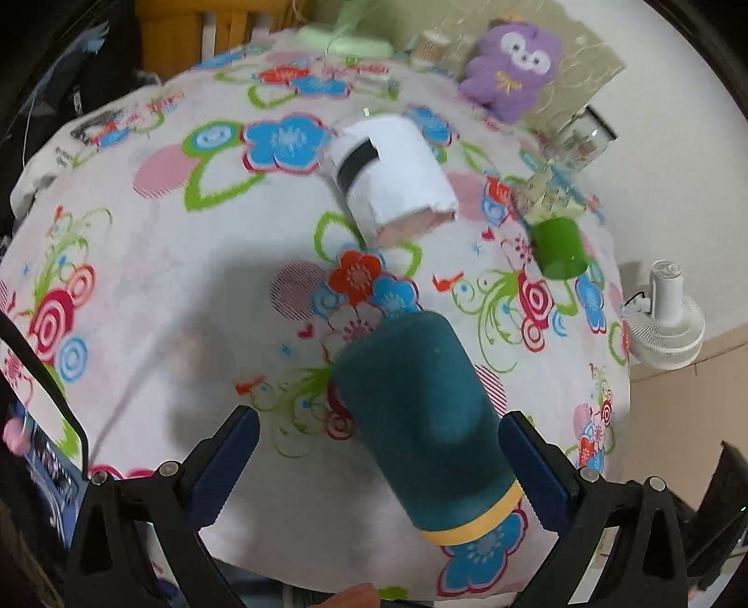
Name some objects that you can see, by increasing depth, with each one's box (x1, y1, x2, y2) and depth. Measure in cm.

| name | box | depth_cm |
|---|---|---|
| teal cylinder | [332, 311, 522, 546] | 11.6 |
| white paper roll | [328, 115, 458, 248] | 13.7 |
| green cup | [530, 217, 588, 280] | 22.1 |
| clear glass jar | [546, 106, 617, 172] | 29.5 |

